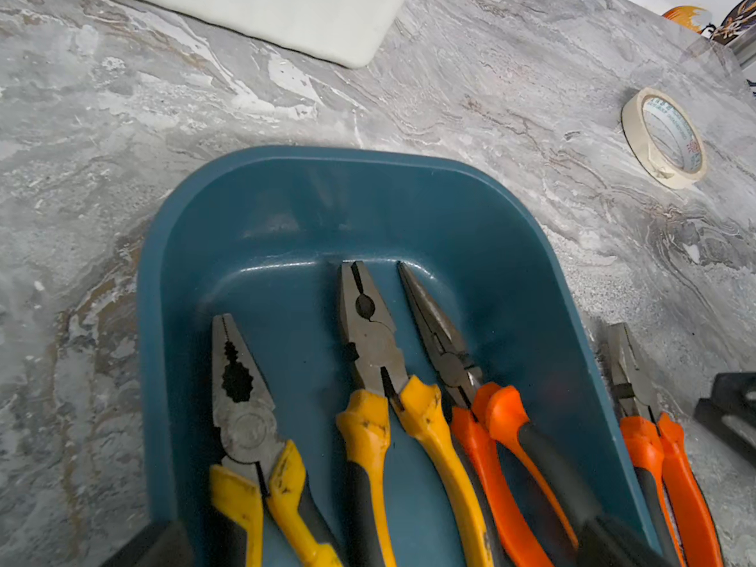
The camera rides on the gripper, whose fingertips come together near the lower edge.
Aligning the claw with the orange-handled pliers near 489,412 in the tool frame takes 4.5 centimetres to the right and 3.5 centimetres down.
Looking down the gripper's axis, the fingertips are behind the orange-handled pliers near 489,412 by 8.2 centimetres.
